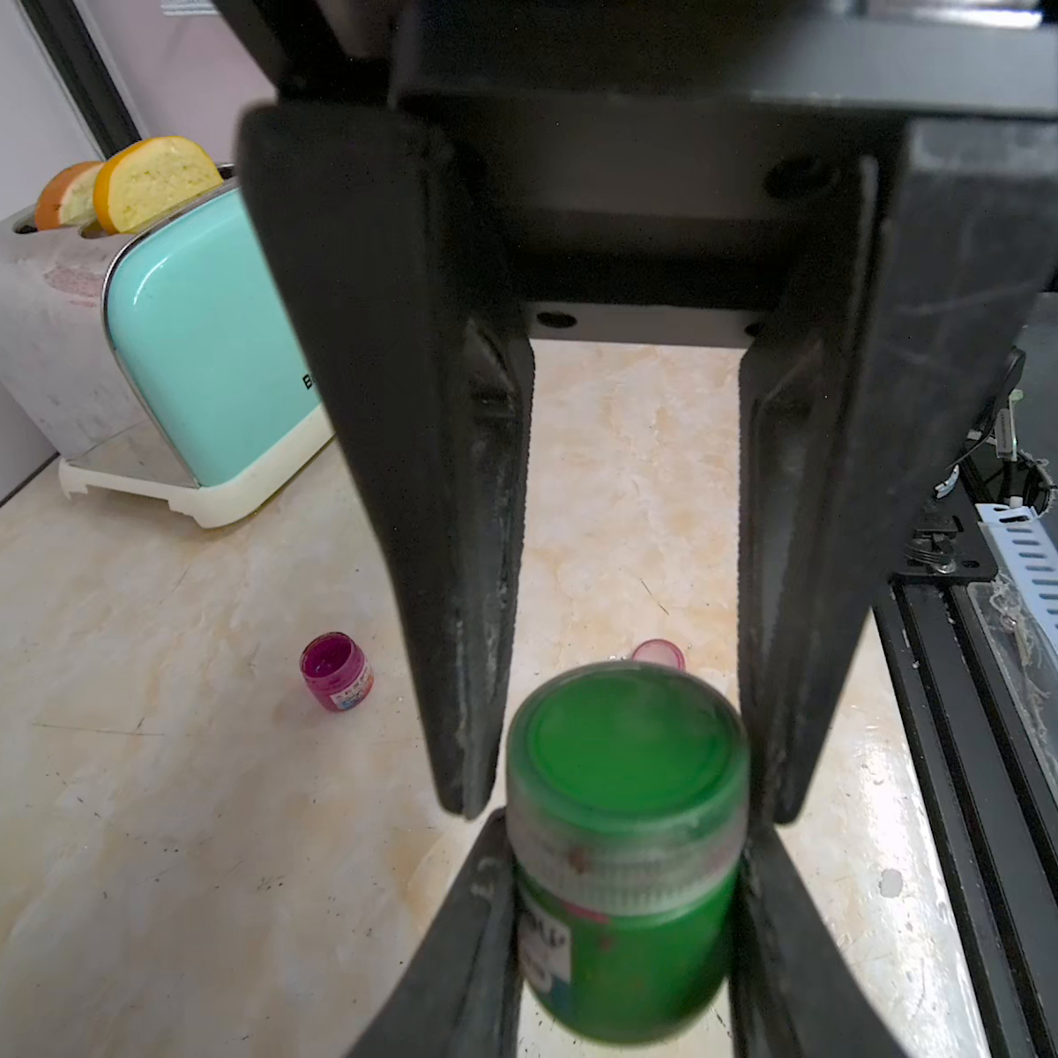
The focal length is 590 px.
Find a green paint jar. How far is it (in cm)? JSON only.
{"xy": [629, 755], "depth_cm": 7.6}
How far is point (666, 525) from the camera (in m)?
0.45
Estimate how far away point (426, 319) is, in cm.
6.3
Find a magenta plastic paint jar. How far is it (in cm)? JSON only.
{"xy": [336, 670], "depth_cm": 35.4}
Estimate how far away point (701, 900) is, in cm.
7.3
